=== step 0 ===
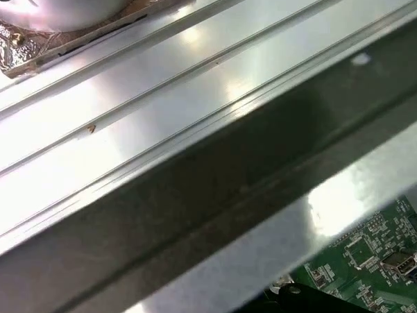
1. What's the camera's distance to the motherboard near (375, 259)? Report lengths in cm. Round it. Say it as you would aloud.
nineteen centimetres
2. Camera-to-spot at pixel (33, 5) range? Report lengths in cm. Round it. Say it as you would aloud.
nineteen centimetres
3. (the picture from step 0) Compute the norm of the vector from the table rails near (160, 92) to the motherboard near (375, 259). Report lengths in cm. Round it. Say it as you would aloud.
twenty centimetres
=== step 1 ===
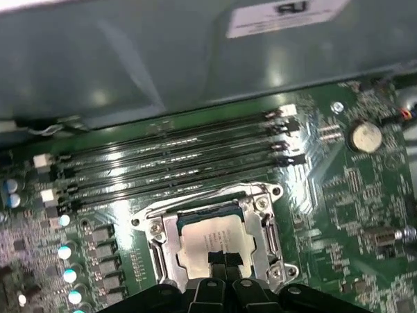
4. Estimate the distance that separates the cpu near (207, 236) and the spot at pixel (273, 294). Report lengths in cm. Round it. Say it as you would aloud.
seven centimetres
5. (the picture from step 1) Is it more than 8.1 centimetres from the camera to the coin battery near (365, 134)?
yes
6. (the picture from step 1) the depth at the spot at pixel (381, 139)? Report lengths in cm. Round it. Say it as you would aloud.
nineteen centimetres
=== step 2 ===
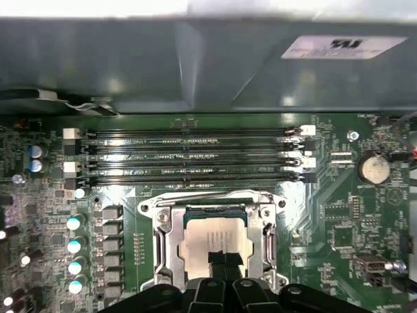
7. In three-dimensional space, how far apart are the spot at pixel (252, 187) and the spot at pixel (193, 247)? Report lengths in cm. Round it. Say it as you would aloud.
six centimetres
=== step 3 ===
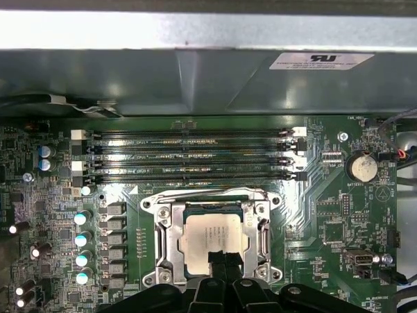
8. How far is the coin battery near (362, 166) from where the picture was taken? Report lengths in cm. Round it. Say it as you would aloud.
twenty centimetres
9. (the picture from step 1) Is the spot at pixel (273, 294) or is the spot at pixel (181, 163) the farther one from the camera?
the spot at pixel (181, 163)
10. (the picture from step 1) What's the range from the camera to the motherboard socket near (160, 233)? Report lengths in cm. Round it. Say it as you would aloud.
eighteen centimetres
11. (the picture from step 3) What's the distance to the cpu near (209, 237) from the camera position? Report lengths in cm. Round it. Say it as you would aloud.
twenty centimetres
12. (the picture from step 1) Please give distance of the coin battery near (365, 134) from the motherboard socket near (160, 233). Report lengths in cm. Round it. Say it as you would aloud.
fifteen centimetres
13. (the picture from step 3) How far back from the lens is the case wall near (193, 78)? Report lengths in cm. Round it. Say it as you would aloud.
eleven centimetres
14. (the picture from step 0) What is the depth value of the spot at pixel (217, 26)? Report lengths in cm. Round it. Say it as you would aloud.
twenty-three centimetres
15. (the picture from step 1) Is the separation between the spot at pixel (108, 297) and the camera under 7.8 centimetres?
no
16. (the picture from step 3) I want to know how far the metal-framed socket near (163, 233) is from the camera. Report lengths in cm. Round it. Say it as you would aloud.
twenty centimetres
